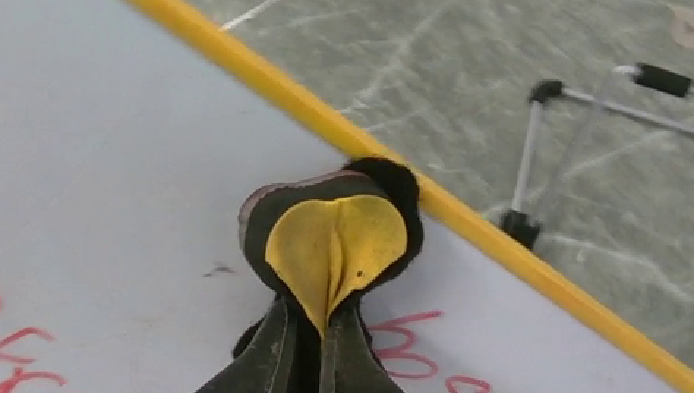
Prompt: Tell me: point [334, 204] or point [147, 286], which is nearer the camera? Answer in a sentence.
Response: Between point [334, 204] and point [147, 286], the one more in the foreground is point [334, 204].

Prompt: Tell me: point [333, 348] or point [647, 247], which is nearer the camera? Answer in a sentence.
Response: Between point [333, 348] and point [647, 247], the one more in the foreground is point [333, 348].

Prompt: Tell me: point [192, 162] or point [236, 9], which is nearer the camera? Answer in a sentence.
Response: Between point [192, 162] and point [236, 9], the one more in the foreground is point [192, 162].

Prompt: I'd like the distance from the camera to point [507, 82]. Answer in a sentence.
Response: Relative to the camera, point [507, 82] sits at a depth of 0.432m.

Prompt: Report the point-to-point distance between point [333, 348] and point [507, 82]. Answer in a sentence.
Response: The vector from point [333, 348] to point [507, 82] has a length of 0.356m.

